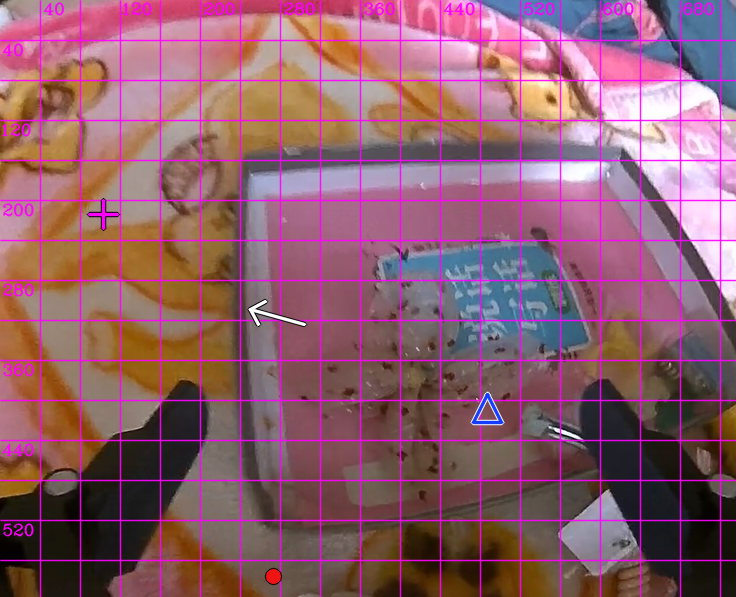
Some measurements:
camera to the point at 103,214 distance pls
0.288 meters
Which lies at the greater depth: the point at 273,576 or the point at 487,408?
the point at 487,408
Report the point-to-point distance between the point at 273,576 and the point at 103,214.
0.255 meters
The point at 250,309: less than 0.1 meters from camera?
no
